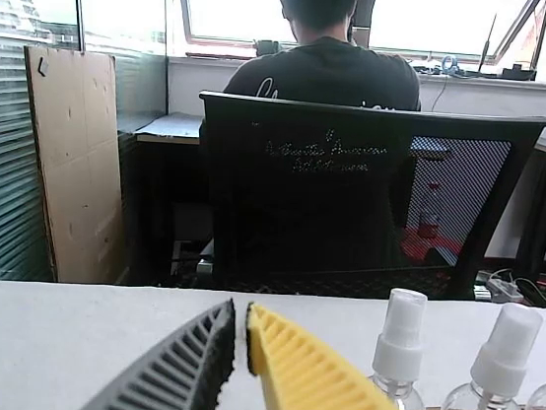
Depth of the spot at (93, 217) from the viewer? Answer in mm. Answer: I'd say 1236 millimeters.
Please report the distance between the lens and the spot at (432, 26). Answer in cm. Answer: Its depth is about 223.4 centimeters.
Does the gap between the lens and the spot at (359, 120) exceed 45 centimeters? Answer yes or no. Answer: Yes.
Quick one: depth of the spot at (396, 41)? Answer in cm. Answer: About 226.7 centimeters.
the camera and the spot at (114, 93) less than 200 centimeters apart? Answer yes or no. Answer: Yes.
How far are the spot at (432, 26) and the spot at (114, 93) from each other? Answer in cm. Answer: Somewhere around 162.5 centimeters.
